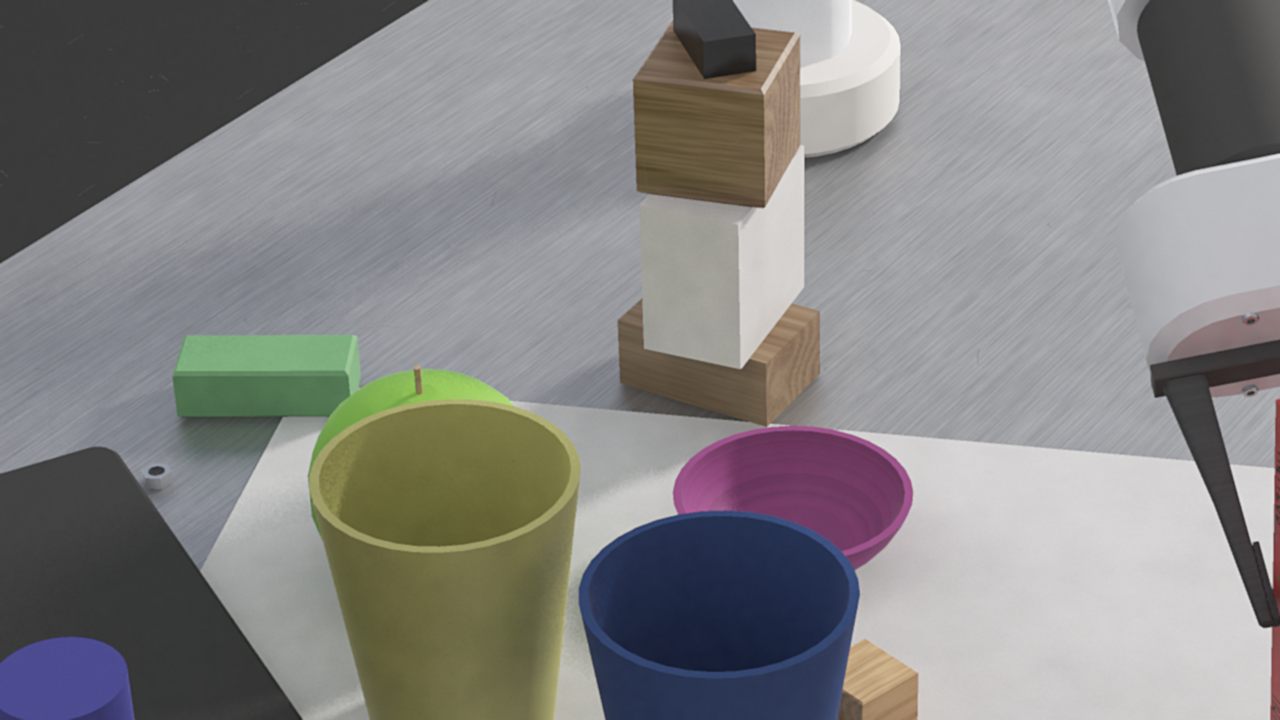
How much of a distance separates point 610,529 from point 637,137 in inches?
5.53

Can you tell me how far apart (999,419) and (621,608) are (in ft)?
0.839

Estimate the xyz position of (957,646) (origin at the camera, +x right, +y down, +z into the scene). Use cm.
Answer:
(10.7, 9.6, 108.2)

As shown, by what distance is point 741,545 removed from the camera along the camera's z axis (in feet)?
3.277

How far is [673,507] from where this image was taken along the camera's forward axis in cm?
115.6

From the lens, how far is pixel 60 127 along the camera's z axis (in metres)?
3.042

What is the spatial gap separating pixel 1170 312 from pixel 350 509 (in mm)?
270

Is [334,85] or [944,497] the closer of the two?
[944,497]

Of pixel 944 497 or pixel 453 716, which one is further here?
pixel 944 497

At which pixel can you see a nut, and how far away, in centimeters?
[157,476], 117.4 centimeters

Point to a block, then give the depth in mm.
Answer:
(715, 36), 1133 mm

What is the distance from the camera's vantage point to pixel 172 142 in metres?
3.010

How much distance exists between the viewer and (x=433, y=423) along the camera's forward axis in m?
1.038

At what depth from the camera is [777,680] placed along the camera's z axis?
3.059ft

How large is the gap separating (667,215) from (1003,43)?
0.349m

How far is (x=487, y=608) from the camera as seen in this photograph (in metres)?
0.985

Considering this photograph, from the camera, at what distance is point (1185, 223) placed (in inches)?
37.15

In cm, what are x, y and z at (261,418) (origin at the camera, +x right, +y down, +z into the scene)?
(-14.2, 2.2, 121.4)

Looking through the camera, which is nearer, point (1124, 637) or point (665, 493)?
point (1124, 637)
